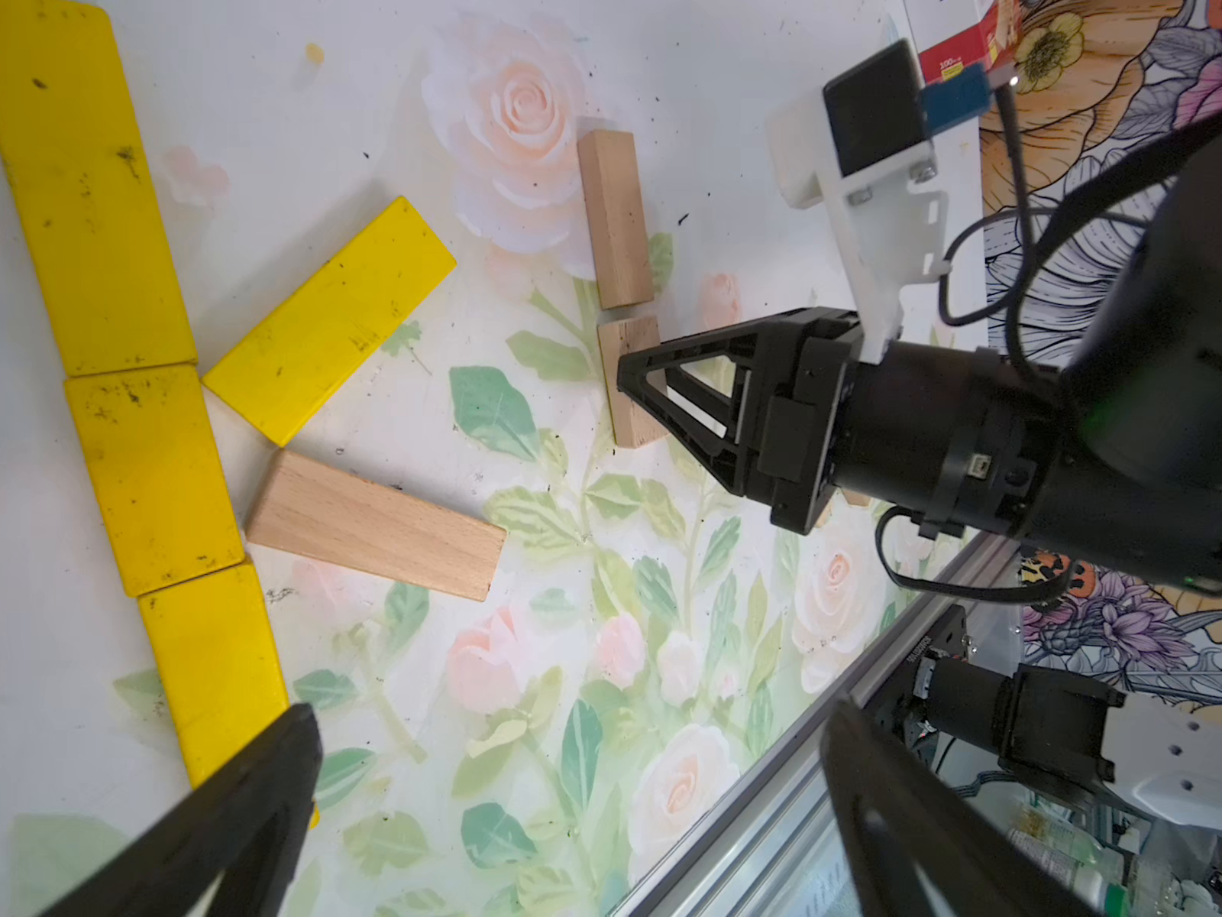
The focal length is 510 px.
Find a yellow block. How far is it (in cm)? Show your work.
Location: (290, 364)
Endpoints: (241, 413), (428, 227)
Span in pixels = sqrt((428 - 241)^2 + (413 - 227)^2) = 264 px
Physical span: about 8.8 cm
Distance = focal length * physical span / span in pixels = 510 * 8.8 / 264 = 17.0 cm
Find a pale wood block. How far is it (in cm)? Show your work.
Location: (331, 517)
Endpoints: (260, 493), (495, 572)
Span in pixels = sqrt((495 - 260)^2 + (572 - 493)^2) = 248 px
Physical span: about 8.9 cm
Distance = focal length * physical span / span in pixels = 510 * 8.9 / 248 = 18.3 cm
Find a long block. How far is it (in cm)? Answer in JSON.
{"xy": [153, 463], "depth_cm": 14.8}
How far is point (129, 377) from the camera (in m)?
0.144
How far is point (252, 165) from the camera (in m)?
0.172
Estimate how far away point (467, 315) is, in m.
0.217
